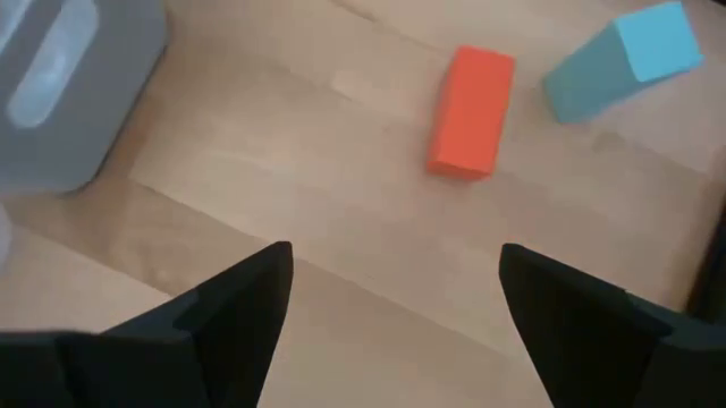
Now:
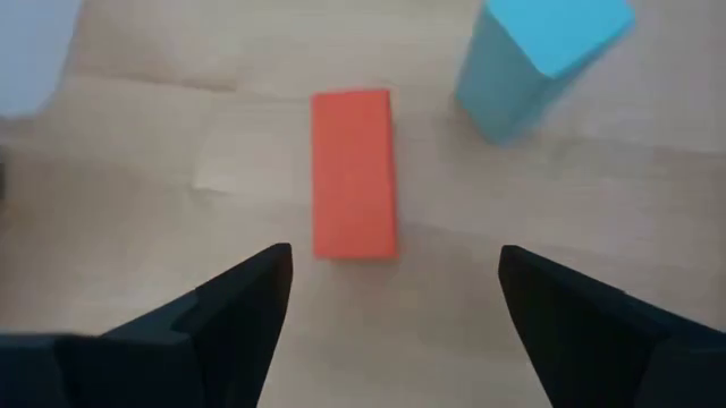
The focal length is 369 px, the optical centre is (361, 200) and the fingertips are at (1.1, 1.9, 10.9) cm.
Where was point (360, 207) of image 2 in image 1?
[472, 137]
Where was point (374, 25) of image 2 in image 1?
[501, 5]
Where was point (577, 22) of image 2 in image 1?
[670, 50]
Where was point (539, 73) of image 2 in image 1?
[634, 77]
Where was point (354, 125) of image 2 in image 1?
[486, 78]
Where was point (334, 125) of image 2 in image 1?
[470, 74]
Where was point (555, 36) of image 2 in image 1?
[652, 55]
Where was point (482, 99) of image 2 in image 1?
[571, 85]
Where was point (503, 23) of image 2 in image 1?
[621, 35]
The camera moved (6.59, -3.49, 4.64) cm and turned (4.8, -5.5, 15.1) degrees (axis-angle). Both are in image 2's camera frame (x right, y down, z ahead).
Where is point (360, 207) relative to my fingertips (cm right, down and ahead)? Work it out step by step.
Same point in image 1: (472, 137)
Lens distortion: small
Without the rotation = (472, 137) rotated by (-4.8, 5.5, -15.1) degrees = (493, 135)
Parallax in x = 493 − 360 = 133 px
Pixels from centre = 493 − 361 = 132 px
Depth = (focal length × move right − pixels from centre × move ahead) ÷ parallax = (369 × 6.59 − 132 × 4.64) ÷ 133 = (2431.71 − 612.48) ÷ 133 = 1819.23 ÷ 133 = 13.7 cm
Right of the camera = (x − centre x) × depth ÷ focal length = (360 − 361) × 13.7 ÷ 369 = 0.0 cm
Down from the camera = (y − centre y) × depth ÷ focal length = (207 − 200) × 13.7 ÷ 369 = 0.3 cm
From the fingertips = (right, down, depth) − fingertips = (0.0, 0.3, 13.7) − (1.1, 1.9, 10.9) = (-1.1, -1.6, 2.8) cm
Between the fingers? no
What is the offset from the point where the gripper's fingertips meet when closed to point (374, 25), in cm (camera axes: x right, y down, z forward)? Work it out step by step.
Same point in image 1: (501, 5)
Lens distortion: small
Without the rotation = (501, 5) rotated by (-4.8, 5.5, -15.1) degrees = (483, 3)
Parallax in x = 483 − 374 = 109 px
Pixels from centre = 483 − 361 = 122 px
Depth = (focal length × move right − pixels from centre × move ahead) ÷ parallax = (369 × 6.59 − 122 × 4.64) ÷ 109 = (2431.71 − 566.08) ÷ 109 = 1865.63 ÷ 109 = 17.1 cm
Right of the camera = (x − centre x) × depth ÷ focal length = (374 − 361) × 17.1 ÷ 369 = 0.6 cm
Down from the camera = (y − centre y) × depth ÷ focal length = (25 − 200) × 17.1 ÷ 369 = -8.1 cm
From the fingertips = (right, down, depth) − fingertips = (0.6, -8.1, 17.1) − (1.1, 1.9, 10.9) = (-0.5, -10.0, 6.2) cm
Between the fingers? no
